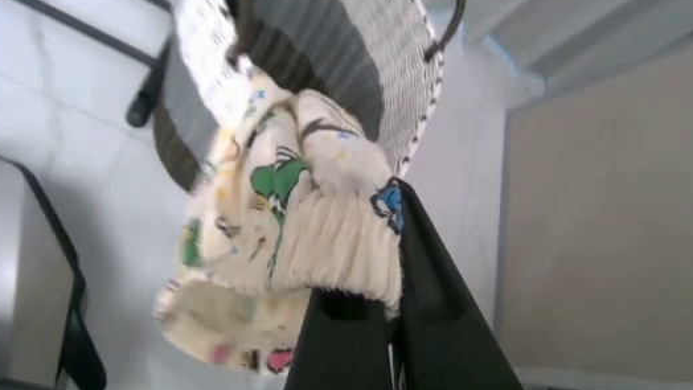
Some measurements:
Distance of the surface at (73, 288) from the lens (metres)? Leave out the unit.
0.517
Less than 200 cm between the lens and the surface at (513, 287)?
Yes
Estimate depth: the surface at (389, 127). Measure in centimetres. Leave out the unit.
66.3
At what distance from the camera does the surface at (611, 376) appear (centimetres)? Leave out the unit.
84.7
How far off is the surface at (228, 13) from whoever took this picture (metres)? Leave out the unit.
0.446
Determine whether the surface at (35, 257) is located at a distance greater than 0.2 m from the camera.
Yes
